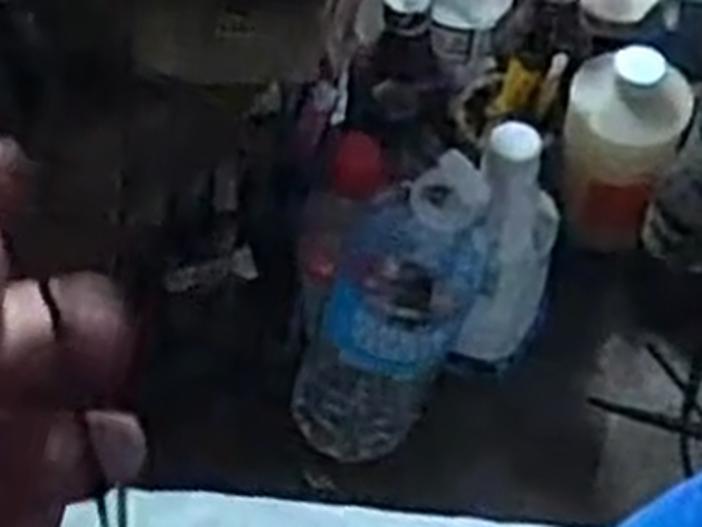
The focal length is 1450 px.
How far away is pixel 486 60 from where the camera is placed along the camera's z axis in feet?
3.111

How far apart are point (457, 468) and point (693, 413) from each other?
16.2cm

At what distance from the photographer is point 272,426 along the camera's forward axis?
876 mm

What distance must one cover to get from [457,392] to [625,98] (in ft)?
0.689

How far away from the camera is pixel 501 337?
3.002 ft

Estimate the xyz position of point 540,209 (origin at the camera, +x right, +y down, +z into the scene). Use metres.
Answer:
(0.112, -0.032, 0.871)

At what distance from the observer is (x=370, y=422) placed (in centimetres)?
88.2

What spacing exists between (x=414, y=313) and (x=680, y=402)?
26.2cm

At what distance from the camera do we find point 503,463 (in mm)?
895

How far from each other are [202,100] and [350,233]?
0.545ft

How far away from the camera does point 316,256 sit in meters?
0.844

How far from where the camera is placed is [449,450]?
0.893 metres

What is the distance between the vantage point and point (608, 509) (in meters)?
0.889

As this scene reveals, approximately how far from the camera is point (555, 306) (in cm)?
94.4

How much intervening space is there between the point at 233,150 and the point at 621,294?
332mm

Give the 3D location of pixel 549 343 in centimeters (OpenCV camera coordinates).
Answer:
(12.8, 5.1, 94.3)

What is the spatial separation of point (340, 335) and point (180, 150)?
0.130 meters

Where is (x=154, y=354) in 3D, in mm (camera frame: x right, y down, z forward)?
(-116, 53, 851)
